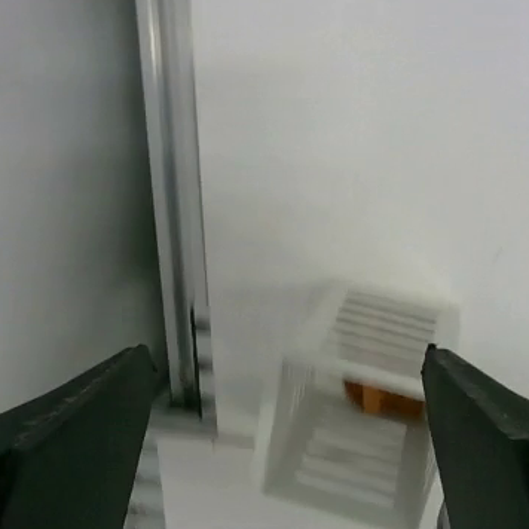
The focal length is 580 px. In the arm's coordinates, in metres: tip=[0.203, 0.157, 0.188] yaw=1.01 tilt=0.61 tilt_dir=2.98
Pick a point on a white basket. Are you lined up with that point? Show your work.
White basket: at (338, 459)
Where the gripper would land, going straight down: (389, 219)
Gap right in the picture: about -0.018 m
Gap up in the picture: about -0.124 m
Picture right, in the arm's axes = (cos(yaw), sin(yaw)) = (cos(1.01), sin(1.01)) = (0.532, 0.847)
Picture up, in the arm's axes = (-sin(yaw), cos(yaw)) = (-0.847, 0.532)
Move = gap right * picture right + gap up * picture up = -0.018 * (0.532, 0.847) + (-0.124) * (-0.847, 0.532) = (0.095, -0.081) m
Target = tip + move = (0.203, 0.157) + (0.095, -0.081) = (0.298, 0.076) m
Length of the move = sqrt(0.095^2 + (-0.081)^2) = 0.125 m
Lined up (within 0.02 m)? 0.125 >= 0.02, so no
